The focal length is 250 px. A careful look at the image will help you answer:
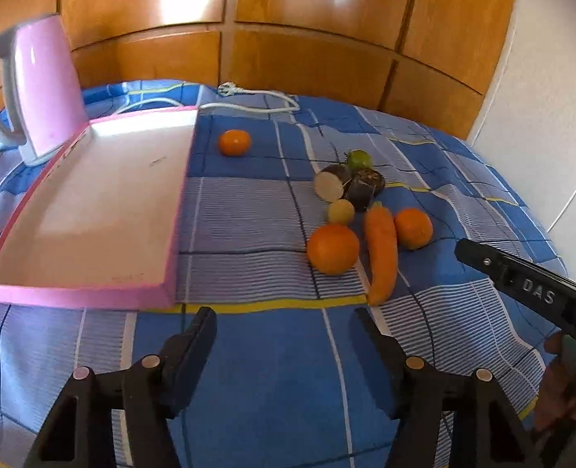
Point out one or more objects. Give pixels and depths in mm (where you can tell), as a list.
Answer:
- small orange [234,142]: 278 mm
- small yellow fruit [341,211]: 223 mm
- carrot [382,254]: 193 mm
- green lime [360,159]: 296 mm
- pink kettle [37,85]
- pink tray [79,287]: 110 mm

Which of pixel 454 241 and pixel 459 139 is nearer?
pixel 454 241

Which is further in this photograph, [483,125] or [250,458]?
[483,125]

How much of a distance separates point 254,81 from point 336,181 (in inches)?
14.51

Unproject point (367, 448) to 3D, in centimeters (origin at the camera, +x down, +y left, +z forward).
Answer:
(12.7, -4.9, 10.5)

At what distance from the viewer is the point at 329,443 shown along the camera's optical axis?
0.351 feet

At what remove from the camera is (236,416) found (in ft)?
0.36

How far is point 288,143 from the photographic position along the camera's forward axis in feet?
1.09

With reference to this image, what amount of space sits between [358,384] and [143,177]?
0.27m

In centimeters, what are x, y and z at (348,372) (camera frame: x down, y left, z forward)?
(8.6, -3.8, 13.8)

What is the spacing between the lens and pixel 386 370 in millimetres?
69

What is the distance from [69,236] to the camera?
0.17 meters

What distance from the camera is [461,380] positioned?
61 millimetres

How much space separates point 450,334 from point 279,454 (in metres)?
0.15

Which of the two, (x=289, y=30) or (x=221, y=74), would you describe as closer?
(x=289, y=30)

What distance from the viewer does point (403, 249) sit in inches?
8.74

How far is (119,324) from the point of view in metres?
0.13

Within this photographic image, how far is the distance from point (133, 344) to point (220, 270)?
0.08m
